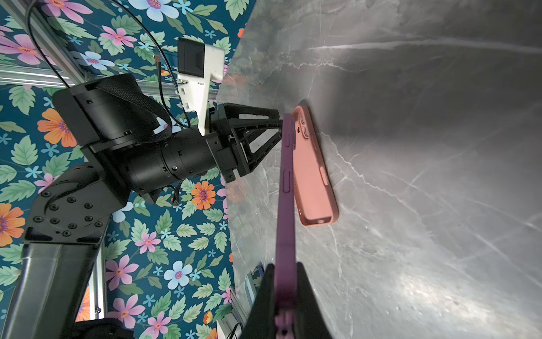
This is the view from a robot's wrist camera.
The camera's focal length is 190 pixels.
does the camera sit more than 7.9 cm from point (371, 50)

Yes.

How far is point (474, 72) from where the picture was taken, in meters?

About 0.115 m.

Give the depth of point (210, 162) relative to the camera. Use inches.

About 8.6 in.

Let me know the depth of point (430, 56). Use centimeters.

About 13.4 cm.

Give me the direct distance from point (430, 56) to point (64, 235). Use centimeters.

About 33.8 cm.

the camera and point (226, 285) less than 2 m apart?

Yes.

